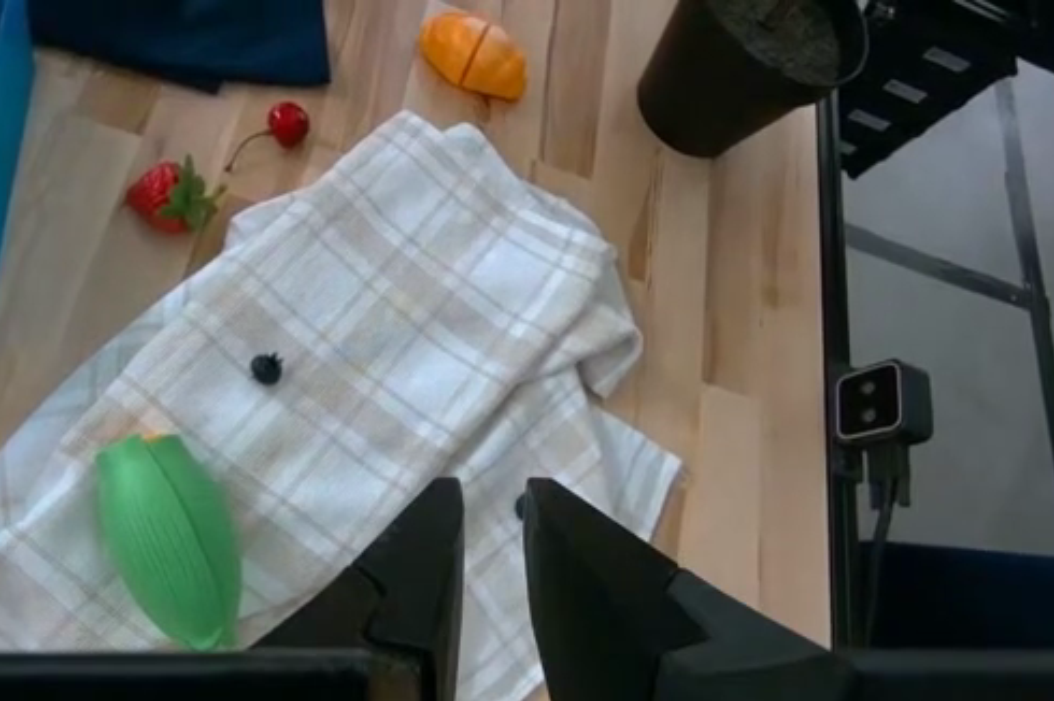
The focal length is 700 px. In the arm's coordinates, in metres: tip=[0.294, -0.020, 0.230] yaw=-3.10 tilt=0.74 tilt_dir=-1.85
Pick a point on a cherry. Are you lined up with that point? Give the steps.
Cherry: pixel (291, 125)
Going straight down, the gripper lands at: (321, 602)
Gap right in the image ≈ -0.034 m
Gap up in the image ≈ 0.254 m
Image right, in the arm's axes = (cos(yaw), sin(yaw)) = (cos(-3.10), sin(-3.10)) = (-0.999, -0.042)
Image up, in the arm's axes = (-sin(yaw), cos(yaw)) = (0.042, -0.999)
Move = gap right × image right + gap up × image up = -0.034 × (-0.999, -0.042) + 0.254 × (0.042, -0.999) = (0.045, -0.252) m
Target = tip + move = (0.294, -0.020) + (0.045, -0.252) = (0.339, -0.272) m
Distance to move = √(0.045² + (-0.252)²) = 0.256 m
Lined up (within 0.02 m)? 0.256 ≥ 0.02, so no
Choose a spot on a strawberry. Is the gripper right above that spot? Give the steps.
Strawberry: pixel (171, 201)
Going straight down, the gripper lands at: (321, 602)
Gap right in the image ≈ -0.089 m
Gap up in the image ≈ 0.188 m
Image right, in the arm's axes = (cos(yaw), sin(yaw)) = (cos(-3.10), sin(-3.10)) = (-0.999, -0.042)
Image up, in the arm's axes = (-sin(yaw), cos(yaw)) = (0.042, -0.999)
Move = gap right × image right + gap up × image up = -0.089 × (-0.999, -0.042) + 0.188 × (0.042, -0.999) = (0.097, -0.184) m
Target = tip + move = (0.294, -0.020) + (0.097, -0.184) = (0.391, -0.204) m
Distance to move = √(0.097² + (-0.184)²) = 0.208 m
Lined up (within 0.02 m)? 0.208 ≥ 0.02, so no
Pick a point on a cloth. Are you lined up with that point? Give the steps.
Cloth: pixel (201, 44)
Going straight down, the gripper lands at: (321, 602)
Gap right in the image ≈ -0.089 m
Gap up in the image ≈ 0.300 m
Image right, in the arm's axes = (cos(yaw), sin(yaw)) = (cos(-3.10), sin(-3.10)) = (-0.999, -0.042)
Image up, in the arm's axes = (-sin(yaw), cos(yaw)) = (0.042, -0.999)
Move = gap right × image right + gap up × image up = -0.089 × (-0.999, -0.042) + 0.300 × (0.042, -0.999) = (0.102, -0.296) m
Target = tip + move = (0.294, -0.020) + (0.102, -0.296) = (0.396, -0.316) m
Distance to move = √(0.102² + (-0.296)²) = 0.313 m
Lined up (within 0.02 m)? 0.313 ≥ 0.02, so no
